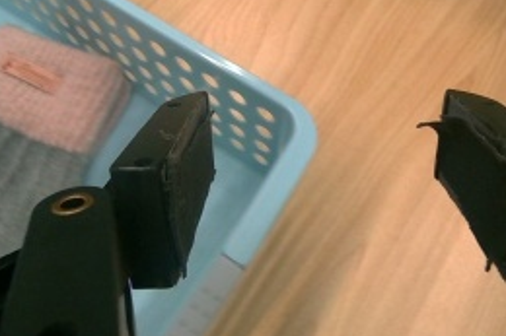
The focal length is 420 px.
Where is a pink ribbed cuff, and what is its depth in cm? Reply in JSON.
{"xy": [47, 86], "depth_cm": 21.8}
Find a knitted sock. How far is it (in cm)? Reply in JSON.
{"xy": [12, 127], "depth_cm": 21.3}
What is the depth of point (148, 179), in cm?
7.3
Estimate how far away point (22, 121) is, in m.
0.213
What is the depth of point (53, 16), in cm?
24.1
